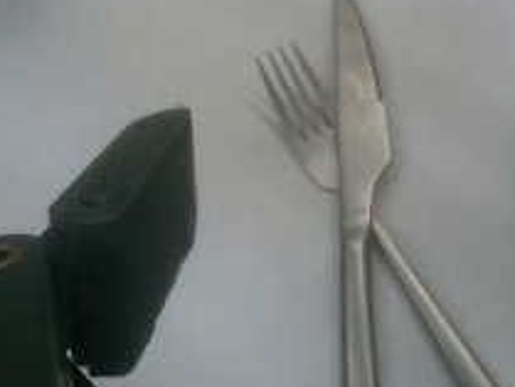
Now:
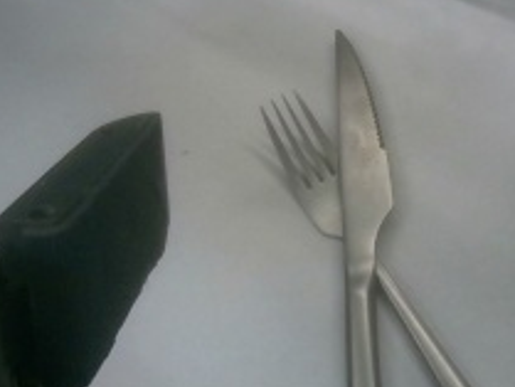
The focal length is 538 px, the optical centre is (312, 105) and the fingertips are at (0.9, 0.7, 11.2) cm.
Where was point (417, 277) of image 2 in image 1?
[413, 230]
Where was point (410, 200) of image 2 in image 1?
[407, 154]
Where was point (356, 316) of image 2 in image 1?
[351, 269]
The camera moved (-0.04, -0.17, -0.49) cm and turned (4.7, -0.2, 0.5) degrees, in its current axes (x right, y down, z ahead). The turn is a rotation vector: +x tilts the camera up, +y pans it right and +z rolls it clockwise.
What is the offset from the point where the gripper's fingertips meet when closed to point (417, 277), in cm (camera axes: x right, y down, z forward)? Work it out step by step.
In image 1: (413, 230)
Lens distortion: small
Corrected for the turn = (413, 230) rotated by (-4.7, 0.2, -0.5) degrees = (419, 277)
Parallax in x = 419 - 417 = 2 px, too small to triangulate
Depth ≈ 20.0 cm
Right of the camera = (x - centre x) × depth / focal length = (417 - 312) × 20.0 / 538 = 3.9 cm
Down from the camera = (y - centre y) × depth / focal length = (277 - 105) × 20.0 / 538 = 6.4 cm
From the fingertips = (right, down, depth) - fingertips = (3.9, 6.4, 20.0) - (0.9, 0.7, 11.2) = (3.0, 5.7, 8.8) cm
Between the fingers? no
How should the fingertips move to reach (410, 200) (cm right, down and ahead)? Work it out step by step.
In image 1: (407, 154)
Lens distortion: small
Corrected for the turn = (407, 154) rotated by (-4.7, 0.2, -0.5) degrees = (411, 198)
Parallax in y = 198 - 200 = -2 px, too small to triangulate
Depth ≈ 21.7 cm
Right of the camera = (x - centre x) × depth / focal length = (410 - 312) × 21.7 / 538 = 4.0 cm
Down from the camera = (y - centre y) × depth / focal length = (200 - 105) × 21.7 / 538 = 3.8 cm
From the fingertips = (right, down, depth) - fingertips = (4.0, 3.8, 21.7) - (0.9, 0.7, 11.2) = (3.1, 3.1, 10.5) cm
Between the fingers? no
